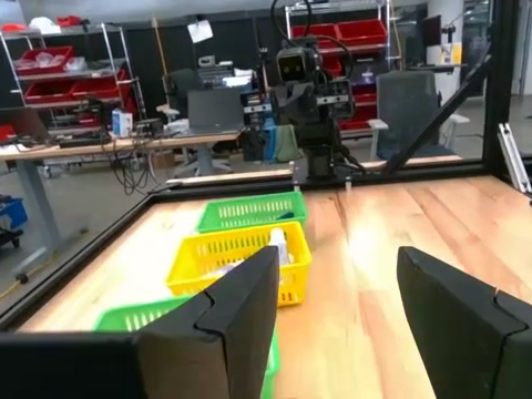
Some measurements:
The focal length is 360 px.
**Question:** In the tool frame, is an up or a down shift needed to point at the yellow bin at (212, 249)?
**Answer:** down

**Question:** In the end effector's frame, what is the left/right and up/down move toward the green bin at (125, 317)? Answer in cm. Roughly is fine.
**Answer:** left 18 centimetres, down 15 centimetres

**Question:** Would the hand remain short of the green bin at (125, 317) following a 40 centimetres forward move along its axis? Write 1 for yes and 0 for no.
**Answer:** 0

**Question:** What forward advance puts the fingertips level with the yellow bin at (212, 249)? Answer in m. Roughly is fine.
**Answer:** 0.32 metres

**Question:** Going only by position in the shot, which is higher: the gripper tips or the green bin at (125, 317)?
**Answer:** the gripper tips

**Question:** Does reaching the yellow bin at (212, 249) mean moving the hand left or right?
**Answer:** left

